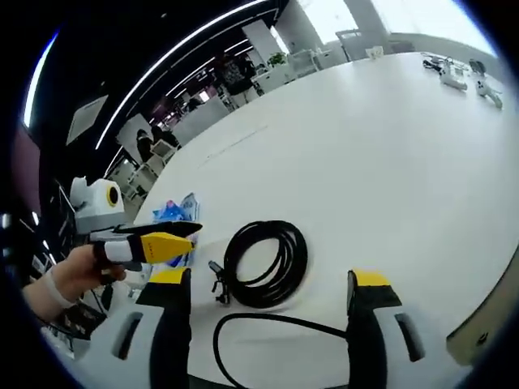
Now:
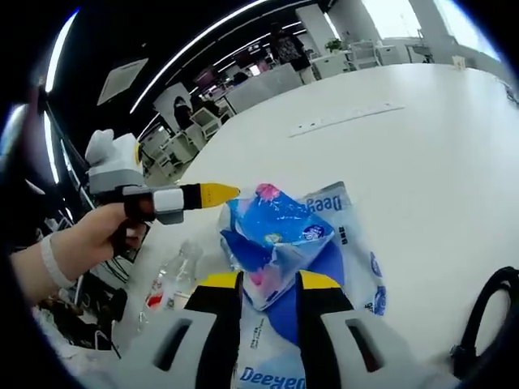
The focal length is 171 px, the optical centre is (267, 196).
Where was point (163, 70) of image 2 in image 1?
[122, 105]
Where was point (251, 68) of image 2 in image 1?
[201, 94]
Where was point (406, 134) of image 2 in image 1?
[250, 150]
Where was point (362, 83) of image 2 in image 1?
[260, 108]
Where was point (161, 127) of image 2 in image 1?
[126, 160]
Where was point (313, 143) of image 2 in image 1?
[203, 170]
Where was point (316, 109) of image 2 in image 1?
[218, 142]
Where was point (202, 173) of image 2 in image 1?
[153, 200]
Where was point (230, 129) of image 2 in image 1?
[173, 163]
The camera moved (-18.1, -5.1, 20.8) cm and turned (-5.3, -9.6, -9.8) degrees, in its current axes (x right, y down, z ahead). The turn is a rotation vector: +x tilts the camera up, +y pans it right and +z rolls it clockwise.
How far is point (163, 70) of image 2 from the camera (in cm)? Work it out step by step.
Same point in image 1: (122, 105)
Lens distortion: too large to triangulate
Depth by eye ≈ 277.5 cm
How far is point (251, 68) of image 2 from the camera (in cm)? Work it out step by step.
Same point in image 1: (201, 94)
Lens distortion: too large to triangulate
Depth by eye ≈ 250.1 cm
